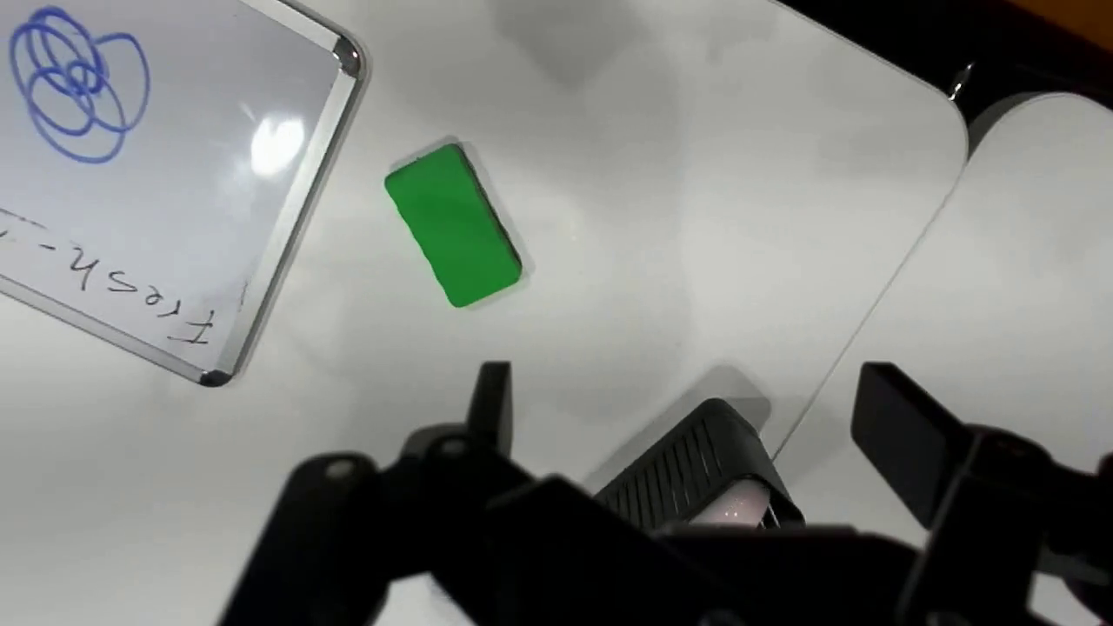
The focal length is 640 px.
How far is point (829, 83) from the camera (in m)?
0.421
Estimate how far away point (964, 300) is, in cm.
47.3
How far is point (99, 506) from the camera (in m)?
0.540
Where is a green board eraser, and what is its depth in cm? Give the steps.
Position in the image: (435, 189)
Opposite edges: (418, 158), (490, 294)
Span in pixels = sqrt((490 - 418)^2 + (294 - 158)^2) = 154 px
Real span ≈ 10.4 cm
Depth = focal length * real span / span in pixels = 640 * 10.4 / 154 = 43.2 cm
